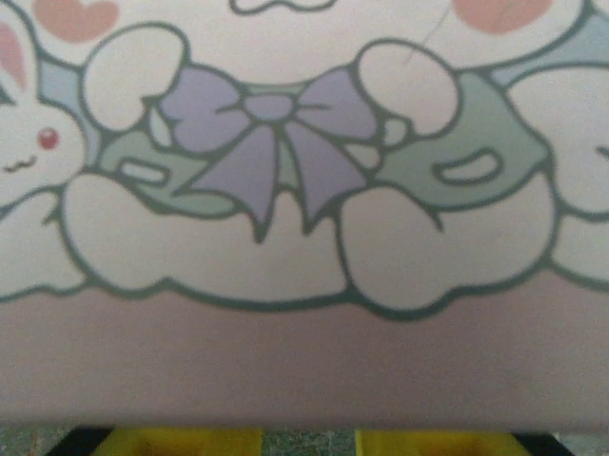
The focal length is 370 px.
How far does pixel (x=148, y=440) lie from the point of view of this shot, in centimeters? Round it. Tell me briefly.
The depth of pixel (x=148, y=440) is 6 centimeters.
